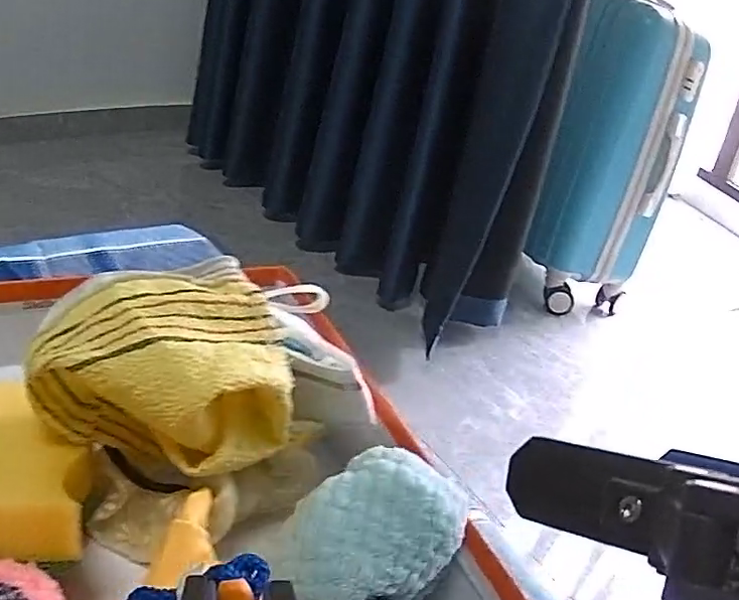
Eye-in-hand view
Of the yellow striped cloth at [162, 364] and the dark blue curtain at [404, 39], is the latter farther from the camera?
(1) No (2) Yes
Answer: 2
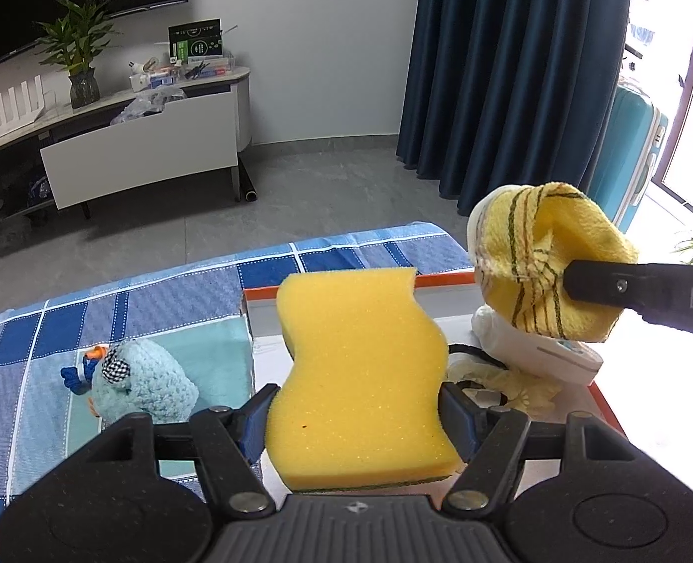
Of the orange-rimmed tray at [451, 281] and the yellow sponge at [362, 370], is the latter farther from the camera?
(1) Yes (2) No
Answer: 2
